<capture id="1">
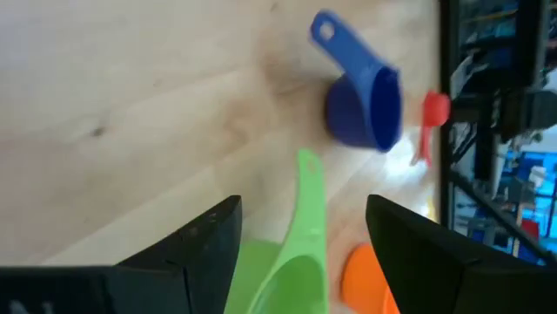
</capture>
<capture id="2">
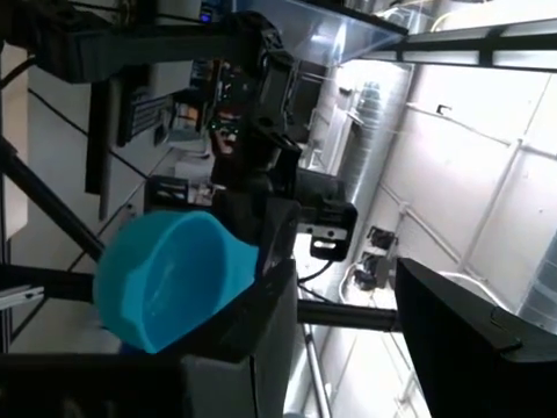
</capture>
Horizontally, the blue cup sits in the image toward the left.
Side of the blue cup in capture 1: right.
